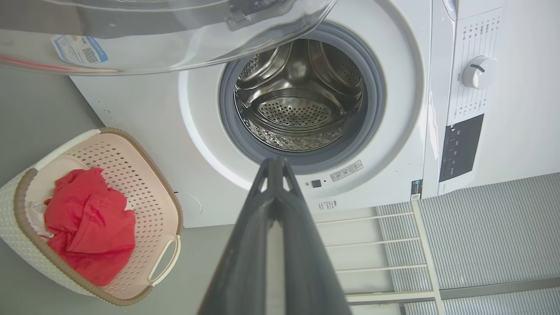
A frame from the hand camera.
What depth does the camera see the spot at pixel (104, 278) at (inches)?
16.2 inches

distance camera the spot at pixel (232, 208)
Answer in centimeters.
63.3 centimeters

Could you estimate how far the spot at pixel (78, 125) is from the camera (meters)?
0.481 meters

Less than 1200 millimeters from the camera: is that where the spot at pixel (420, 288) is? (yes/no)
no

